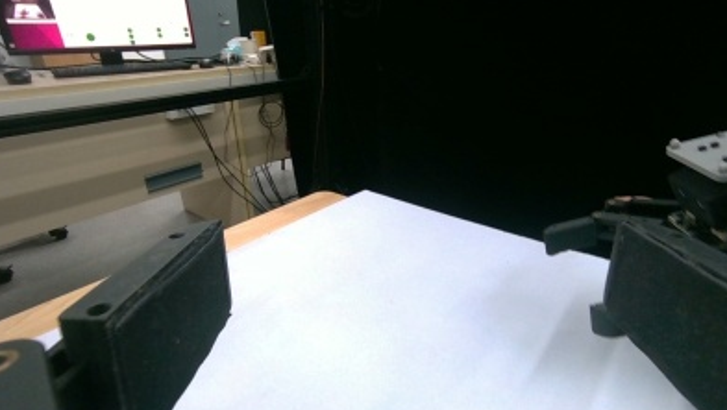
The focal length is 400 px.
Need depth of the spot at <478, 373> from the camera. 12.5 in
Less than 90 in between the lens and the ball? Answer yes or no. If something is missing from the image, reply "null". null
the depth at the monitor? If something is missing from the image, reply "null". 57.3 in
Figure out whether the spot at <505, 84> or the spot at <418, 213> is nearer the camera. the spot at <418, 213>
